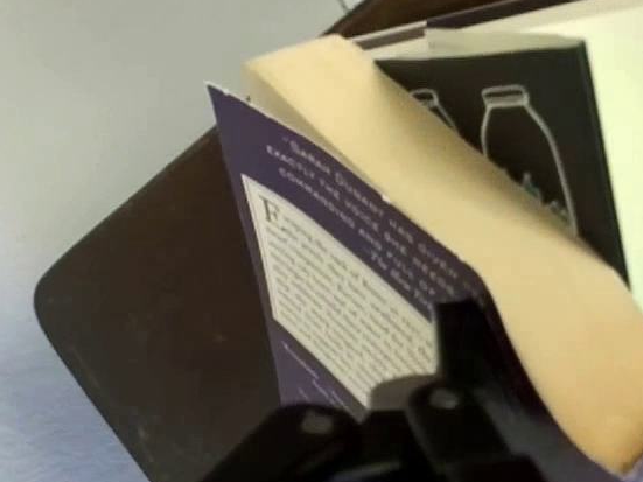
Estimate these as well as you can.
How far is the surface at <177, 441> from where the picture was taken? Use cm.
46
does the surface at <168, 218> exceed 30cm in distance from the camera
Yes
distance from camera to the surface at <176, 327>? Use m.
0.41
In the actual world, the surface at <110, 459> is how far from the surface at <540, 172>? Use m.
0.64
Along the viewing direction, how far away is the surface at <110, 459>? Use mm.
733
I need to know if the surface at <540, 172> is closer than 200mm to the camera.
Yes
